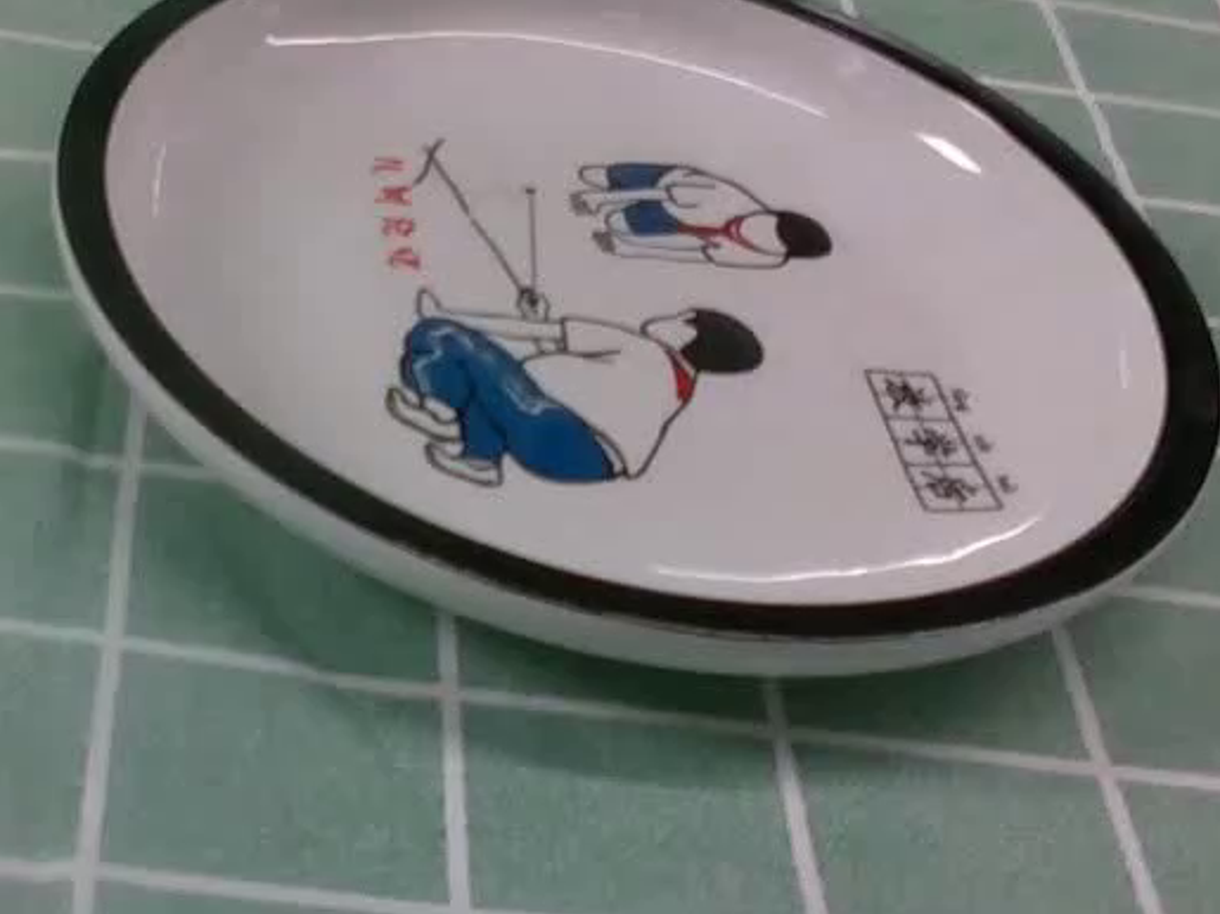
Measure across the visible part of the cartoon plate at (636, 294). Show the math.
Real size ≈ 18.8 cm
Edge pixels: (64, 118), (1197, 496)
Apparent size = √((1197 - 64)² + (496 - 118)²) = 1194 px
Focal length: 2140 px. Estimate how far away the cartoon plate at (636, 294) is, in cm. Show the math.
Distance from the camera = focal length · real size / apparent size = 2140 · 18.8 / 1194 = 33.7 cm
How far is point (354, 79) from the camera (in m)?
0.399
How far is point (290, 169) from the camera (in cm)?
38.0
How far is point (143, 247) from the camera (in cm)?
34.2
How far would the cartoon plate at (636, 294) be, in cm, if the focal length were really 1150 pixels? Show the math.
Distance from the camera = focal length · real size / apparent size = 1150 · 18.8 / 1194 = 18.1 cm
